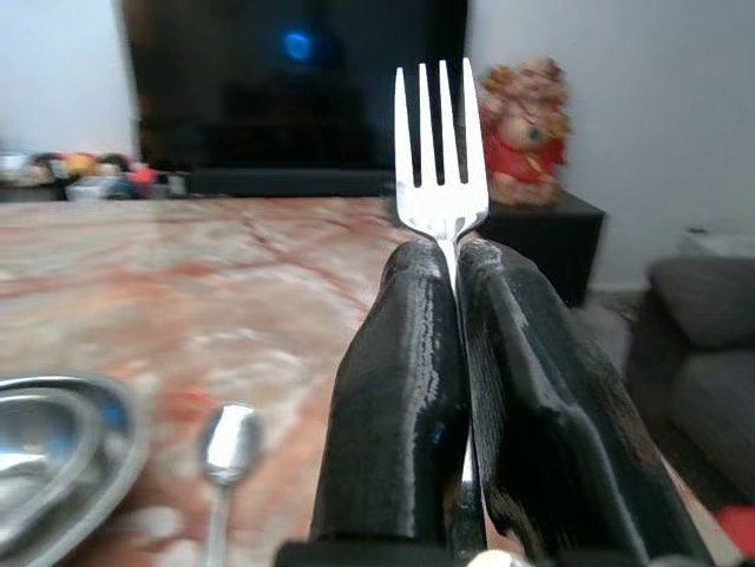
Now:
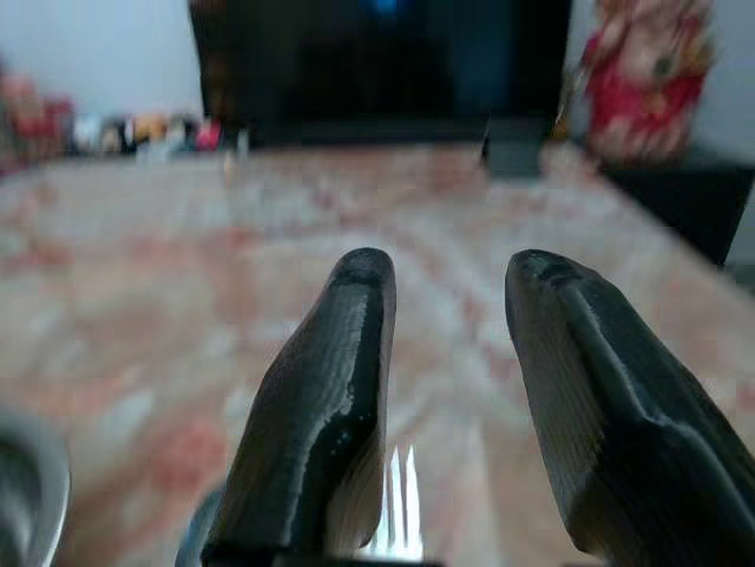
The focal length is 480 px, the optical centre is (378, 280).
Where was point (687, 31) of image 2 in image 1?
[549, 108]
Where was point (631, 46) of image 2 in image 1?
[509, 117]
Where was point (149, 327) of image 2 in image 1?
[142, 329]
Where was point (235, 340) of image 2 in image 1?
[209, 335]
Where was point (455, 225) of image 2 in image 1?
[363, 258]
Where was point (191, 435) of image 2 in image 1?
[191, 388]
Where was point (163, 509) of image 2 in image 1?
[182, 423]
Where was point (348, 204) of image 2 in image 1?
[281, 243]
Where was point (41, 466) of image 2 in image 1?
[123, 388]
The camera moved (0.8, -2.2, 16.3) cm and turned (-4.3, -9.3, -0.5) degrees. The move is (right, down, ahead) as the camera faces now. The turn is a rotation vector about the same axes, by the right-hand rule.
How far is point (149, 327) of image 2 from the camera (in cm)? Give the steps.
Match in image 1: (142, 329)
Lens distortion: small
Corrected for the turn = (142, 329) rotated by (4.3, 9.3, 0.5) degrees = (233, 289)
Parallax in x = 233 − 149 = 84 px
Pixels from centre = 233 − 378 = -145 px
Depth = (focal length × move right − pixels from centre × move ahead) / parallax = (480 × 0.8 − (-145) × 16.3) / 84 = (384 − (-2363.5)) / 84 = 2747.5 / 84 = 32.7 cm
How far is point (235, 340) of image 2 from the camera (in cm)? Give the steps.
Match in image 1: (209, 335)
Lens distortion: small
Corrected for the turn = (209, 335) rotated by (4.3, 9.3, 0.5) degrees = (293, 296)
Parallax in x = 293 − 235 = 58 px
Pixels from centre = 293 − 378 = -85 px
Depth = (focal length × move right − pixels from centre × move ahead) / parallax = (480 × 0.8 − (-85) × 16.3) / 58 = (384 − (-1385.5)) / 58 = 1769.5 / 58 = 30.5 cm
